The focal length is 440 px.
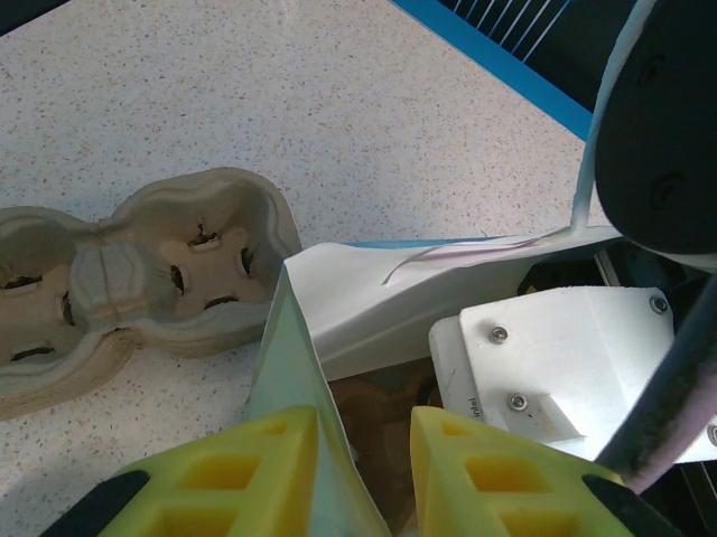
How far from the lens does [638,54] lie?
0.084m

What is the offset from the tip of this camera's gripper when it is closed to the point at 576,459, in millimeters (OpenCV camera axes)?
(32, -5, -27)

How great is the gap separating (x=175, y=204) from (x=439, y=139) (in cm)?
29.6

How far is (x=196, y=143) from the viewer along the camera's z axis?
38.8 cm

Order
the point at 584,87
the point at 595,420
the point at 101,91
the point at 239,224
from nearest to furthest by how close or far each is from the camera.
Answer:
the point at 595,420, the point at 239,224, the point at 101,91, the point at 584,87

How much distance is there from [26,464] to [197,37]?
15.47 inches

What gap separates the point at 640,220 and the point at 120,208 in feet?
0.841

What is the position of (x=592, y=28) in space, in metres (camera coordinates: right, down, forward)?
(0.263, -0.269, 0.485)

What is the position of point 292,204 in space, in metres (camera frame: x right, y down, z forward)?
(-0.058, -0.057, 0.390)

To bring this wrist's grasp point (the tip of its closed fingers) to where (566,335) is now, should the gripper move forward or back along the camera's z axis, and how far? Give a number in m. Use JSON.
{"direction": "forward", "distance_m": 0.039}

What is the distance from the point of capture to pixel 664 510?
0.451 feet

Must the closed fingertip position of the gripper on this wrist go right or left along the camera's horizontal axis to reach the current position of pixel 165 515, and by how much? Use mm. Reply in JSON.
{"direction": "left", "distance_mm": 27}

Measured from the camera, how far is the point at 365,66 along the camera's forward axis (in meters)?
0.475

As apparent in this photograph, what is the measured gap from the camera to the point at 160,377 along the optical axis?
1.018 feet

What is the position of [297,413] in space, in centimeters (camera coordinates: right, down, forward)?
(-1.2, 2.8, 8.4)

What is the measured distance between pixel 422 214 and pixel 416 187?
30 millimetres

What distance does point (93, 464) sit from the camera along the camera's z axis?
0.281 meters

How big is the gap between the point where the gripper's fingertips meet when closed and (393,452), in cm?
21.3

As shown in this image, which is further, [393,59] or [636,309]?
[393,59]

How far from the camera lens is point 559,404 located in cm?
12.6

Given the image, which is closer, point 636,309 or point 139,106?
point 636,309

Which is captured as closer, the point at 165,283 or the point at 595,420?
the point at 595,420

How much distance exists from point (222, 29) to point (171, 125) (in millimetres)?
133

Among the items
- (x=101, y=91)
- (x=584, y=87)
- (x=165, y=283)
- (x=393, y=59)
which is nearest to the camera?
(x=165, y=283)

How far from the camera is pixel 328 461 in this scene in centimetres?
9.7

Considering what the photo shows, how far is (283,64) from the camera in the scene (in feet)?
1.468

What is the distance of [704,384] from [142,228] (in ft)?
0.883
